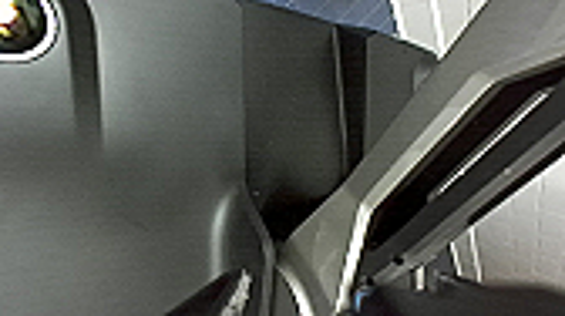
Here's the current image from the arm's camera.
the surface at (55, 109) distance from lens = 20.1 cm
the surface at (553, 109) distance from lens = 15.0 cm
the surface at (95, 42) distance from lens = 21.2 cm
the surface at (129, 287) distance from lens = 24.2 cm
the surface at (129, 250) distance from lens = 24.0 cm
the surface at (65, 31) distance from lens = 19.7 cm
